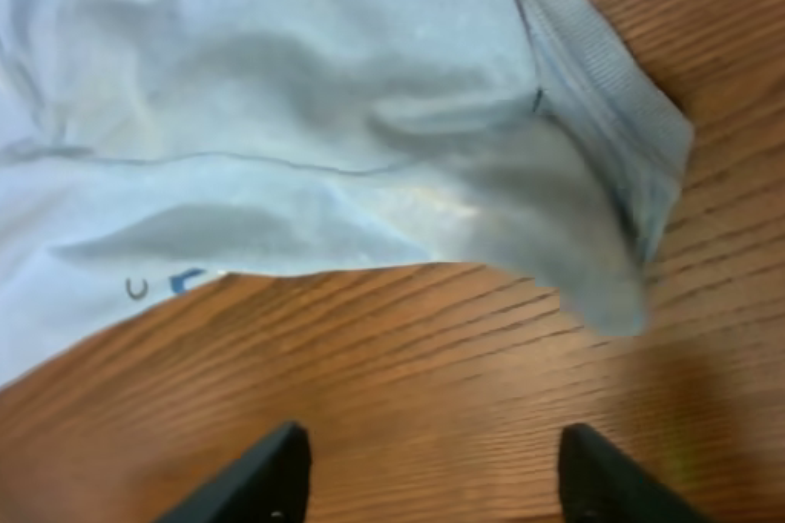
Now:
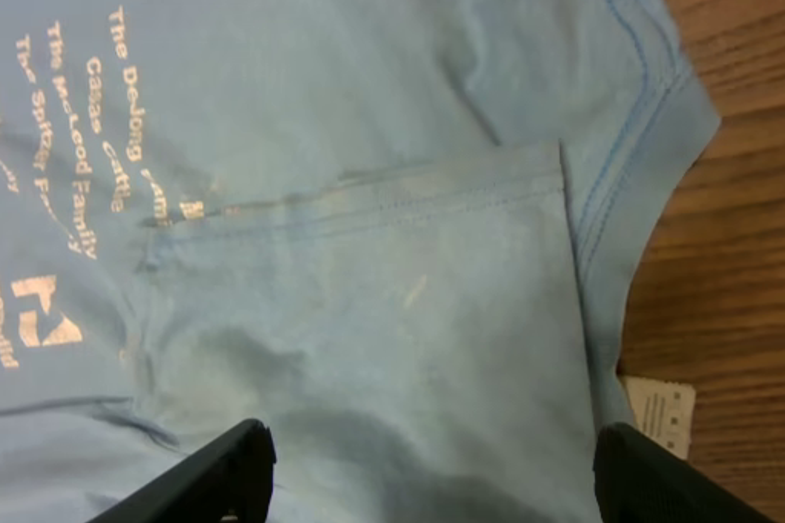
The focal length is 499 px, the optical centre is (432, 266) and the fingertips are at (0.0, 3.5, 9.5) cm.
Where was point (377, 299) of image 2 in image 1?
out of view
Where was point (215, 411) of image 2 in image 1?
[109, 100]
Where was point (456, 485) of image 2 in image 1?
[368, 67]
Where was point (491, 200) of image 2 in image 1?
out of view
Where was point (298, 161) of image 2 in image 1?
out of view
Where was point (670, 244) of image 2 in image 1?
out of view
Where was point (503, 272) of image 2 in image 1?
out of view
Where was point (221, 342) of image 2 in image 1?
[81, 6]
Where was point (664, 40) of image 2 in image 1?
out of view
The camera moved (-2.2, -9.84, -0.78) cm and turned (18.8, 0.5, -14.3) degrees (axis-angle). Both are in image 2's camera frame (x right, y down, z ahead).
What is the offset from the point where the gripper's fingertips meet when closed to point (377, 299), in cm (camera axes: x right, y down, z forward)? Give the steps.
Match in image 1: out of view, so can't triangulate
Estimated depth ≈ 19.6 cm
Right of the camera = (x − centre x) × depth / focal length = (377 − 432) × 19.6 / 499 = -2.2 cm
Down from the camera = (y − centre y) × depth / focal length = (299 − 266) × 19.6 / 499 = 1.3 cm
Offset = (right, down, depth) − fingertips = (-2.2, 1.3, 19.6) − (0.0, 3.5, 9.5) = (-2.2, -2.2, 10.1) cm
If I closed now, would that point be between the fingertips? no
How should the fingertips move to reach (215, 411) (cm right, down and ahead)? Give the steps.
Match in image 1: (109, 100)
Lens distortion: small
Without the rotation = (109, 100) rotated by (-18.8, -0.5, 14.3) degrees = (155, 199)
Parallax in y = 199 − 411 = -212 px
Pixels from centre = 199 − 266 = -67 px
Depth = (focal length × move down − pixels from centre × move ahead) / parallax = (499 × (-9.84) − (-67) × (-0.78)) / (-212) = (-4910.16 − 52.26) / (-212) = -4962.42 / (-212) = 23.4 cm
Right of the camera ≈ -10.3 cm
Down from the camera ≈ 6.9 cm
Offset = (right, down, depth) − fingertips = (-10.3, 6.9, 23.4) − (0.0, 3.5, 9.5) = (-10.3, 3.4, 13.9) cm
If I closed now, would that point be between the fingertips? no
